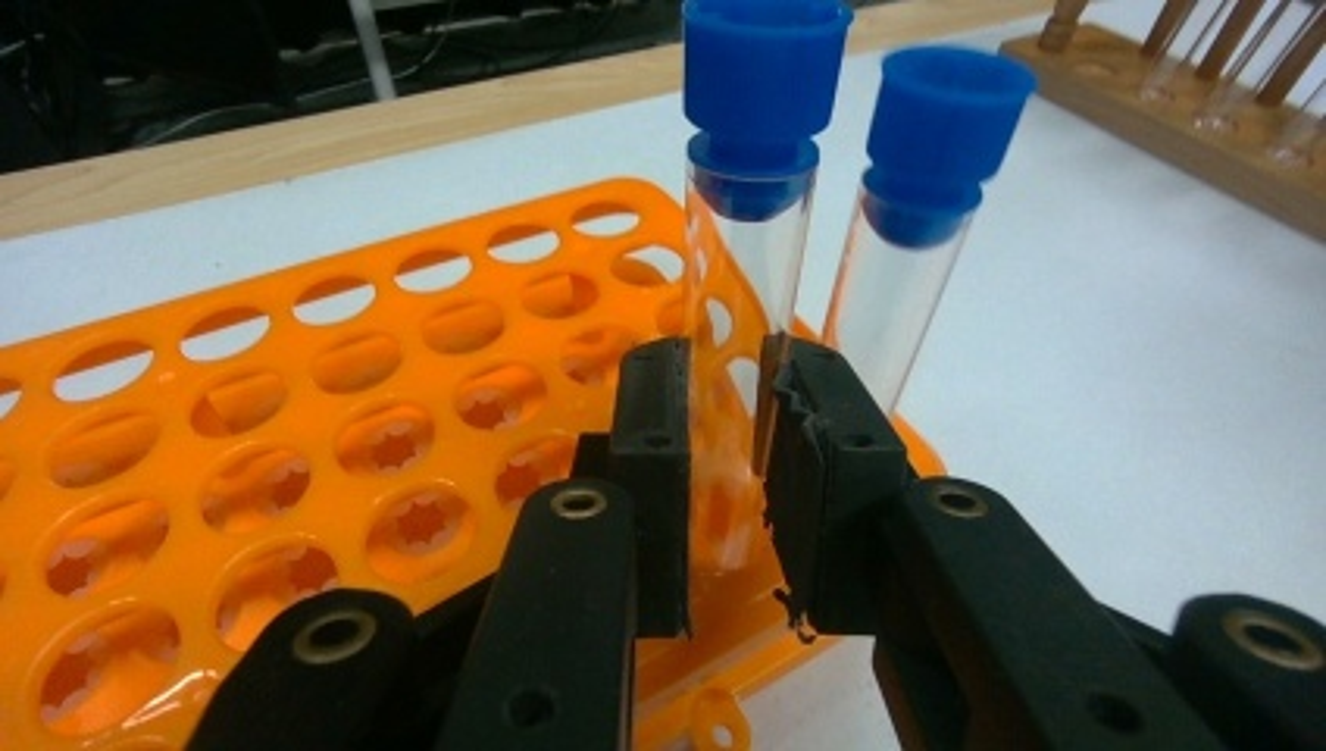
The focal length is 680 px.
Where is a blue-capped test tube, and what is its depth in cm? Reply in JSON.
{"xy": [955, 92], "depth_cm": 7.1}
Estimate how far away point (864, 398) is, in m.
0.081
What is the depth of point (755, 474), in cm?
9.0
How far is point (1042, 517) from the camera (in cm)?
17.2
